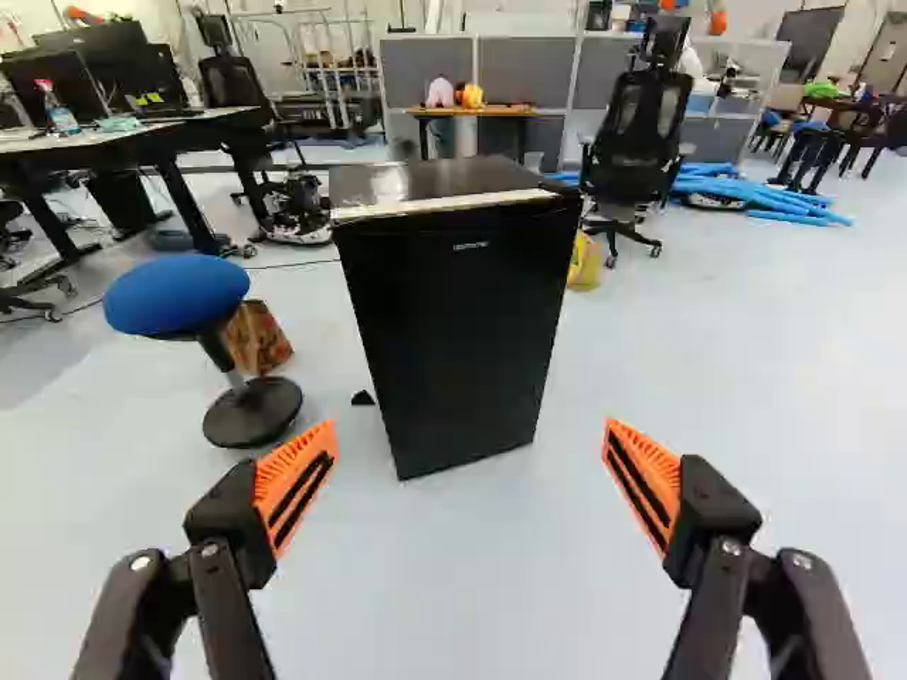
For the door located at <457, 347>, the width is 0.439 m.
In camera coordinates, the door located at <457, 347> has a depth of 0.750 m.
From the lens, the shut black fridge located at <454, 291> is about 0.657 m away.
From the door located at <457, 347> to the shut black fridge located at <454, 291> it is 0.143 m.
